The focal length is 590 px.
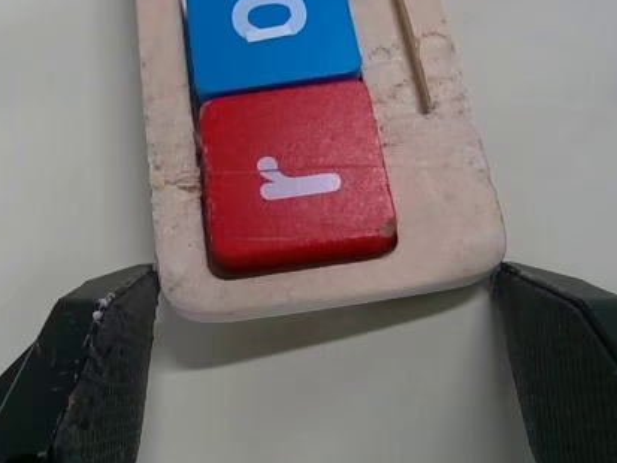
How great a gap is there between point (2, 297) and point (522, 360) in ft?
0.295

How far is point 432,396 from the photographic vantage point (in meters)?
0.092

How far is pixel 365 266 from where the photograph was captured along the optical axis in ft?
0.299

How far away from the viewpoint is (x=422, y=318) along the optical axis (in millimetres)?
98

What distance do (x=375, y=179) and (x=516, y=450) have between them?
0.046 metres

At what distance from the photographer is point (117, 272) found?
0.315 ft

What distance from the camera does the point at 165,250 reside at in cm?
9.3

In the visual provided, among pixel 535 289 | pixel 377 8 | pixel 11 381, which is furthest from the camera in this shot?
pixel 377 8

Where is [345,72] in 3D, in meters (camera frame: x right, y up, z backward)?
(0.006, 0.026, -0.099)

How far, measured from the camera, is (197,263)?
9.2 centimetres

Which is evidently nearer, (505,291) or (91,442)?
(91,442)

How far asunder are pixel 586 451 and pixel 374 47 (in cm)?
7.2

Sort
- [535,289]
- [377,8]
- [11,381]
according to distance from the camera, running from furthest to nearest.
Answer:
[377,8] > [535,289] > [11,381]

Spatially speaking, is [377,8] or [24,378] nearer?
[24,378]

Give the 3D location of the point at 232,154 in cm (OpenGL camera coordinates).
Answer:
(-1.2, 1.2, -9.4)

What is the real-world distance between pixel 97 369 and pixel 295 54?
60 mm

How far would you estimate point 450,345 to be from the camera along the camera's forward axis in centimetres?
9.6

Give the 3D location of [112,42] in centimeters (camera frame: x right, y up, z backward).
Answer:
(-4.2, 4.1, -12.4)

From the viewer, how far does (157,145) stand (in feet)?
0.326

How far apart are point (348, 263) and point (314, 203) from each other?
11 mm

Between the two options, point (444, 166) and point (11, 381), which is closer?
point (11, 381)

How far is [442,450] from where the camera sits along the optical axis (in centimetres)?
8.9

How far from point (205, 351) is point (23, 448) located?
0.139 ft
